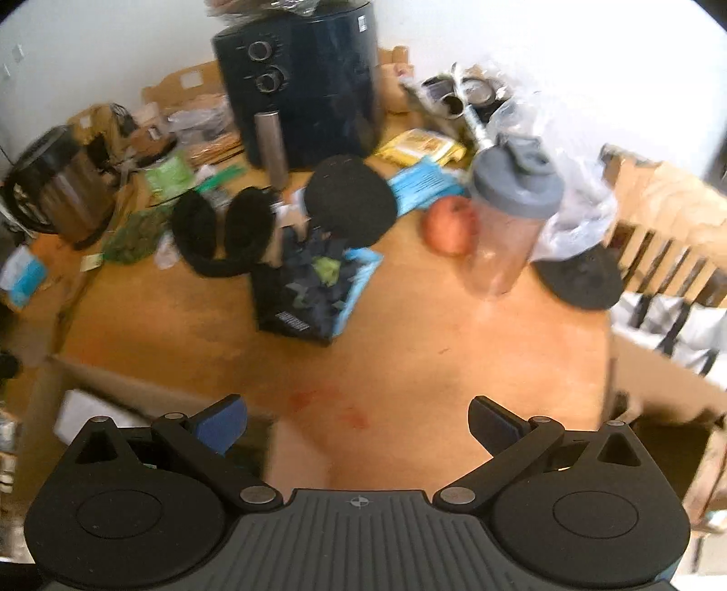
Q: Give me the range from the camera to the surface at 290,282. Reply in plain English.
A: Estimated at 386 mm.
Q: Give me the range from the camera to the surface at 525,86. Reply in plain English.
A: Estimated at 468 mm.
Q: Give me the range from the camera to the surface at 501,372. Reply in plain English.
A: Estimated at 345 mm.
Q: Give me the range from the camera to the surface at 188,119. Reply in plain English.
A: Estimated at 598 mm.
Q: Give me the range from the camera to the surface at 323,416. Reply in plain English.
A: Estimated at 340 mm.
